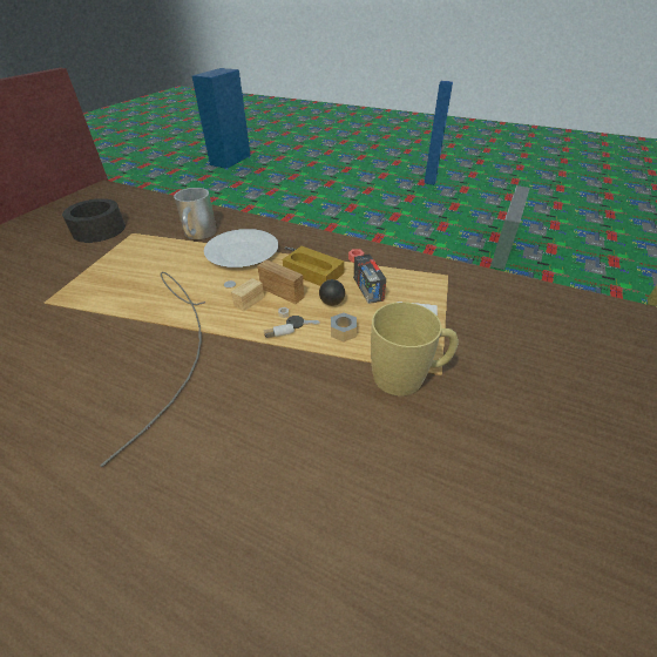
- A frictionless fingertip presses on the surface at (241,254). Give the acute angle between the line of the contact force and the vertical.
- 0°
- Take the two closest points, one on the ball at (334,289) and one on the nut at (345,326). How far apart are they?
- 31 millimeters
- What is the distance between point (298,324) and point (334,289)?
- 79 millimeters
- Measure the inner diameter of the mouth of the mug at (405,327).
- 78 millimeters
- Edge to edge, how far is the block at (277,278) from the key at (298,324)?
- 32 millimeters
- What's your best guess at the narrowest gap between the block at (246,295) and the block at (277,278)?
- 16 millimeters
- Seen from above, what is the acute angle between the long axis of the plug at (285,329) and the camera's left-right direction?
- 18°
